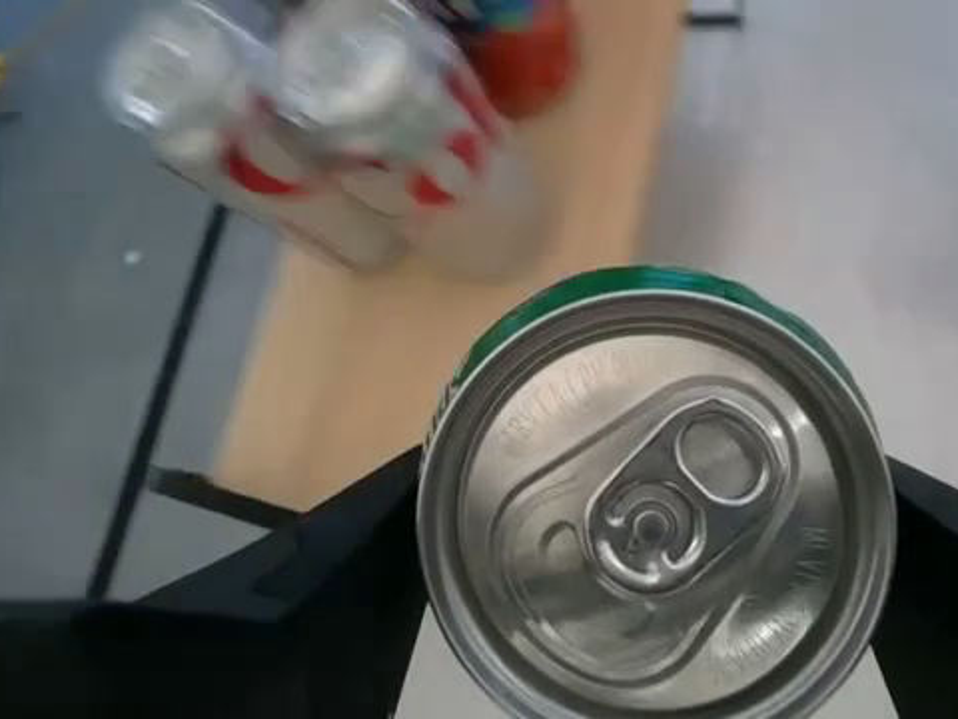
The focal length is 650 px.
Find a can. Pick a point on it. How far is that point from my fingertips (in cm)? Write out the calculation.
Where the fingertips would meet: at (630, 479), depth ≈ 11.0 cm
Can: at (659, 516), depth ≈ 8.0 cm
Forward = object depth − fingertip depth = 8.0 − 11.0 = -3.0 cm
Right of the fingertips ≈ 0.1 cm
Down from the fingertips ≈ -0.1 cm
Straight-line distance = √(forward² + right² + down²) = √((-3.0)² + 0.1² + (-0.1)²) = 3.0 cm
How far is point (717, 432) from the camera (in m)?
0.080
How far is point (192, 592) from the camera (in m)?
0.061
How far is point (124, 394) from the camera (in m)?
1.561
